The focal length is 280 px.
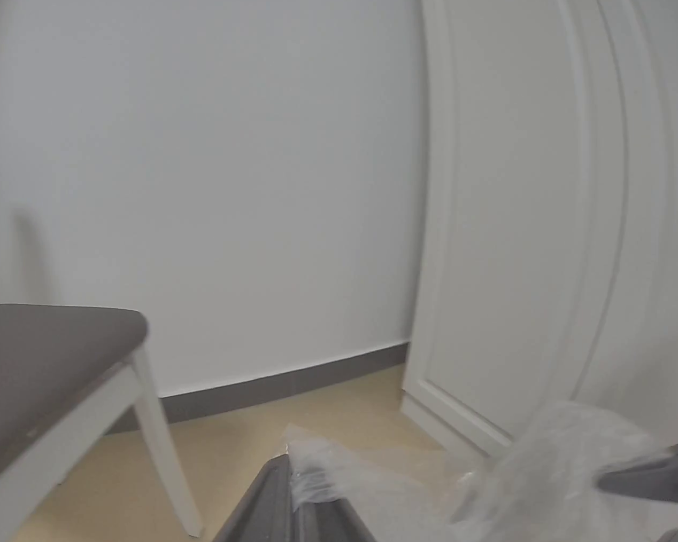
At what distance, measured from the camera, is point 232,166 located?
0.592 metres

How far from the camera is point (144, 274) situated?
521mm

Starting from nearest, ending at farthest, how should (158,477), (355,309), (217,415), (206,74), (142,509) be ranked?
(142,509)
(158,477)
(206,74)
(217,415)
(355,309)

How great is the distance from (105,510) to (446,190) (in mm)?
984

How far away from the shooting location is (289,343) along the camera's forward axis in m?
0.759

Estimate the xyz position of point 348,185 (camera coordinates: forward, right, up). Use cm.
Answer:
(76.7, 3.0, 23.7)

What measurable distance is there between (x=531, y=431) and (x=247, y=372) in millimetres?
688

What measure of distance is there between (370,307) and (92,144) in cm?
85.9

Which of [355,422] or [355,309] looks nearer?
[355,422]

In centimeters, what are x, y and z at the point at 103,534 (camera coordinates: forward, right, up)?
(24.2, -41.9, -47.5)

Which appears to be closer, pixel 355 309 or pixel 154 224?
pixel 154 224

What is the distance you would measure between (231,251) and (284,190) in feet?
0.643

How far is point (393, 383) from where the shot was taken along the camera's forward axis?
91.3 centimetres

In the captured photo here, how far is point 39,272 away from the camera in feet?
1.255

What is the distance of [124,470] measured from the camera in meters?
0.402

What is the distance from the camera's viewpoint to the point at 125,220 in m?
0.482

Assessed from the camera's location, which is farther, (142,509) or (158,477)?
(158,477)

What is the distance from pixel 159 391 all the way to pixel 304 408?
0.415 m

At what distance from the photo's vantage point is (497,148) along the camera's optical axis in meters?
0.483

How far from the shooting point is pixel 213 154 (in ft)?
1.848

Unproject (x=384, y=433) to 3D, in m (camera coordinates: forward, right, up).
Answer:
(0.666, 0.136, -0.429)

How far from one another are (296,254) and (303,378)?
15.25 inches

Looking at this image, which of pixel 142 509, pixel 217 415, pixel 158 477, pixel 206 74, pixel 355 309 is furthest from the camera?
pixel 355 309
